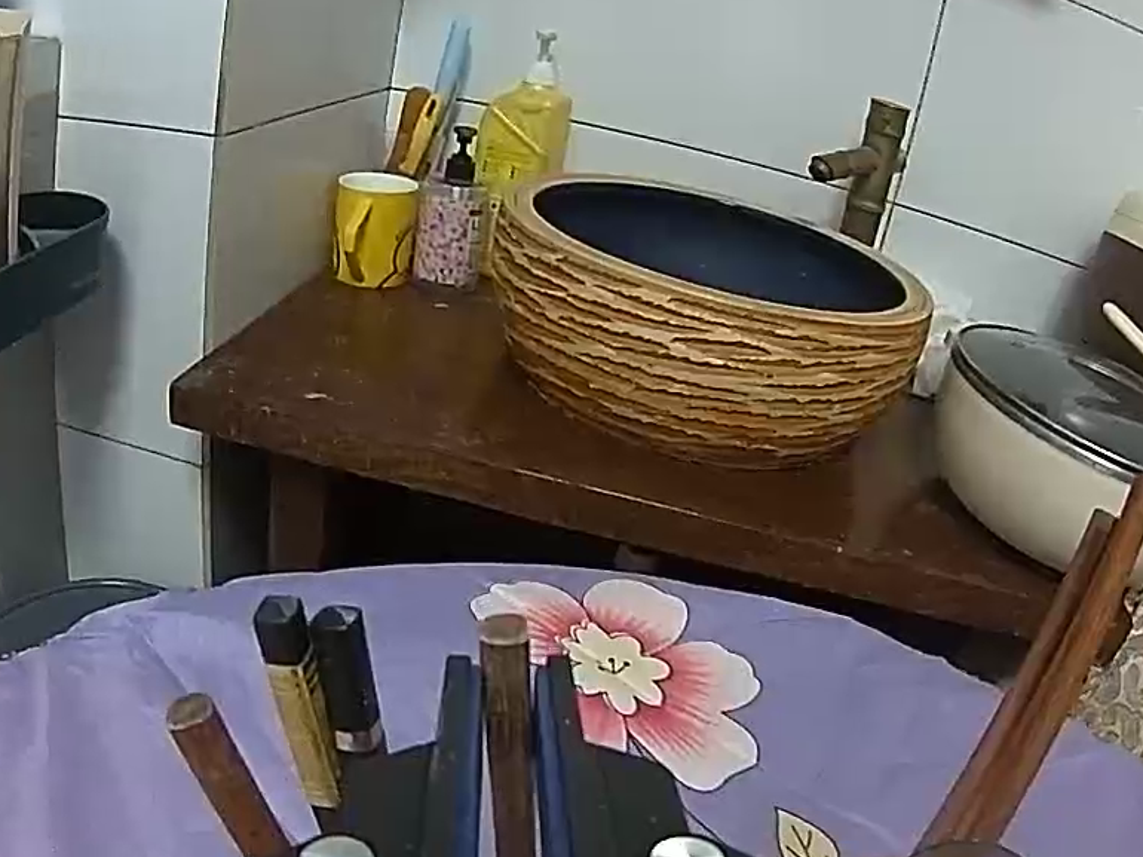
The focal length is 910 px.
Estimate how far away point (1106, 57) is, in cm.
80.1
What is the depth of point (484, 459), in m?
0.658
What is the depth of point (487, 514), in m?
0.733
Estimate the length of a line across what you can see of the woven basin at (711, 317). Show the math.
Physical size: about 35.3 cm
Edges: (485, 263), (906, 391)
Size in pixels = sqrt((906 - 485)^2 + (391 - 263)^2) = 440 px
